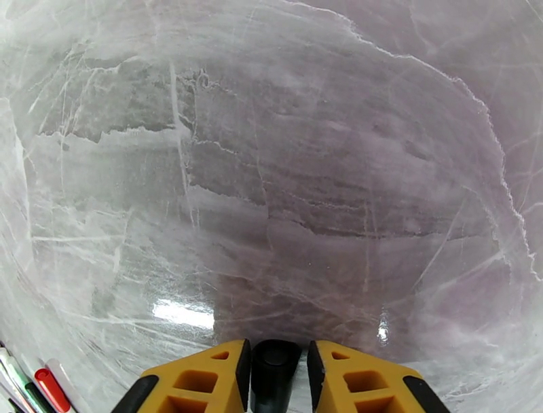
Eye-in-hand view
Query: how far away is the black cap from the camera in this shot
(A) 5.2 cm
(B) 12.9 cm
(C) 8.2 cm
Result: C
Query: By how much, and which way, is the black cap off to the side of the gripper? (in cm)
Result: left: 0.3 cm
